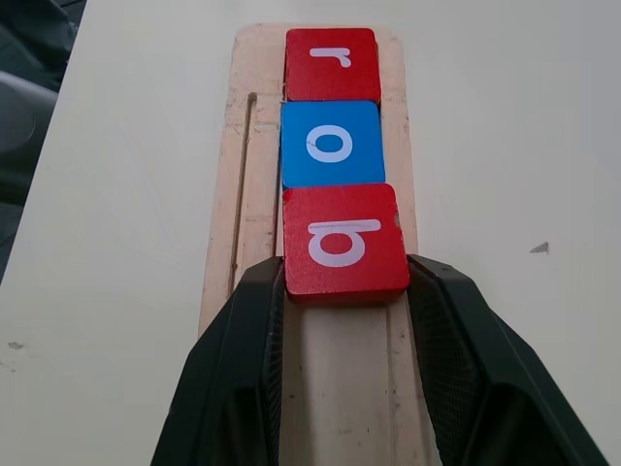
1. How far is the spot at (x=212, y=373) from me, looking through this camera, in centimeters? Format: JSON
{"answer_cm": 6.2}
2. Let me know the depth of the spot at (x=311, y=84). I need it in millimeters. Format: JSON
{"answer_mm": 127}
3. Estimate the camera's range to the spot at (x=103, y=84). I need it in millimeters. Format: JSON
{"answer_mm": 148}
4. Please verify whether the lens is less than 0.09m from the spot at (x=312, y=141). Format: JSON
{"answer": false}
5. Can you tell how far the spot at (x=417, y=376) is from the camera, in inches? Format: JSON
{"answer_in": 4.0}
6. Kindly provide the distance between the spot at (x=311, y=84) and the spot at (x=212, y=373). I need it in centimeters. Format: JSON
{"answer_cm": 9.9}
